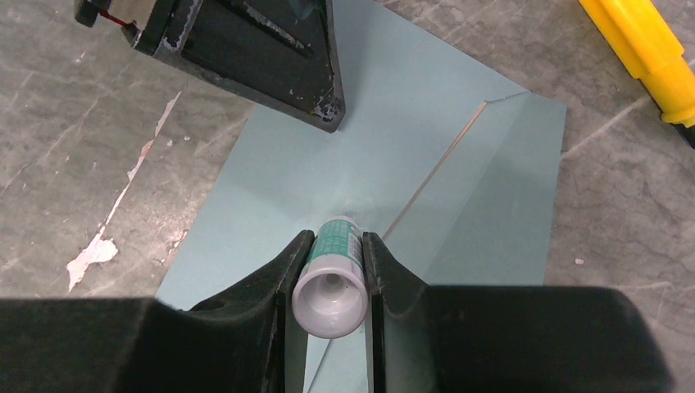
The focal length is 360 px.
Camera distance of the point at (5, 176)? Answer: I'd say 0.176 metres.
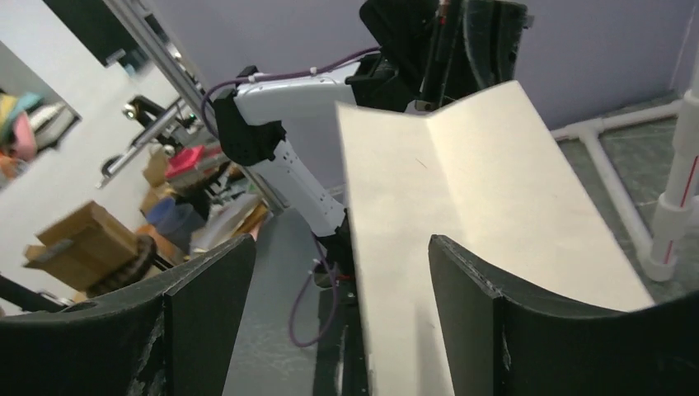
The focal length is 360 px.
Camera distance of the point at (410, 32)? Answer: I'd say 0.368 metres.
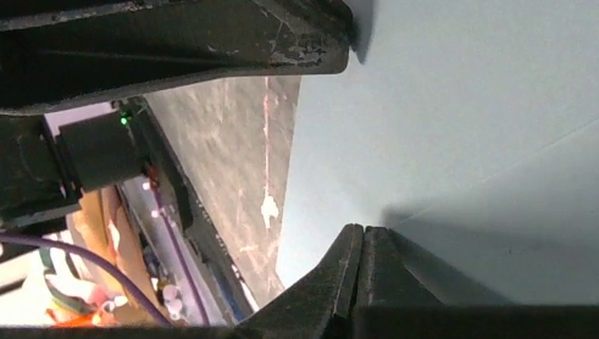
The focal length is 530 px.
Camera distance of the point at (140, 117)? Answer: I'd say 0.483 metres.
